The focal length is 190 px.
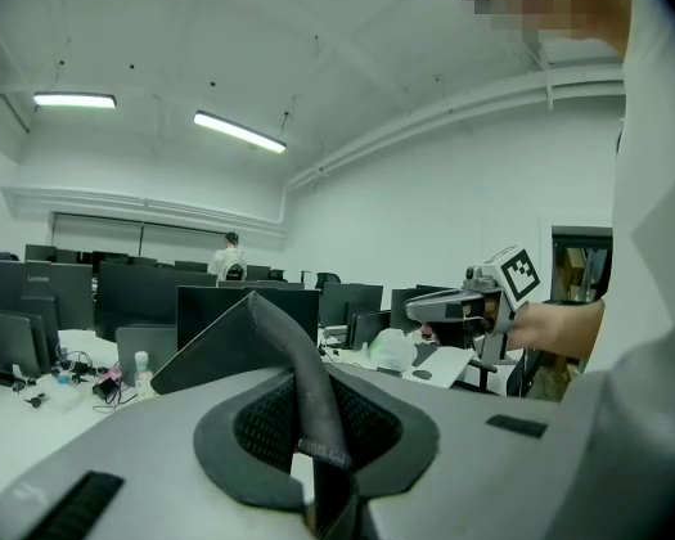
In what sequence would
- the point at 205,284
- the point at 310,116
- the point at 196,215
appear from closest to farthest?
the point at 205,284, the point at 310,116, the point at 196,215

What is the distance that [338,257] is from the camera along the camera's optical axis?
2866 mm

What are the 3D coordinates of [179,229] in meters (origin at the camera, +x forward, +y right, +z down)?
(2.736, -2.792, -0.732)

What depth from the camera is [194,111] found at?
1.841 m

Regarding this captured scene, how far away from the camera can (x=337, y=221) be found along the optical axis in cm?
293.7

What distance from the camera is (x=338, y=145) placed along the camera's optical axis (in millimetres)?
2944

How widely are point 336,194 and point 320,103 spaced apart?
1.357 m

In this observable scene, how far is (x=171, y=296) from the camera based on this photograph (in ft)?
2.197

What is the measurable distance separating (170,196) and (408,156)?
12.109 ft

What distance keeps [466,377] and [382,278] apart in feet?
4.512

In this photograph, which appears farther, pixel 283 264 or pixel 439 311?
pixel 283 264

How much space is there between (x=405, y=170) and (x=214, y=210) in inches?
110.25

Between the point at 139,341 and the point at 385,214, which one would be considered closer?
the point at 139,341

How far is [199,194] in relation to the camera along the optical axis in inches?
108.65

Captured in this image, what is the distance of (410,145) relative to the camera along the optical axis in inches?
84.97

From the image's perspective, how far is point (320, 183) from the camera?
3291mm

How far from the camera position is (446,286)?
72.75 inches

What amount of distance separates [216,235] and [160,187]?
1.354 metres

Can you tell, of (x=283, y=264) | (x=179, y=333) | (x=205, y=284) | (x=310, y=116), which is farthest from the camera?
(x=283, y=264)

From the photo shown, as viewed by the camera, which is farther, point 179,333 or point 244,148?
point 244,148

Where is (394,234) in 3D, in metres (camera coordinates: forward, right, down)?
(2.293, 0.682, -0.421)

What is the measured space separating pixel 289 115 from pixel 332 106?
620 mm

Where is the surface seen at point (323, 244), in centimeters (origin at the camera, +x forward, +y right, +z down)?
(311.4, -22.5, -40.8)
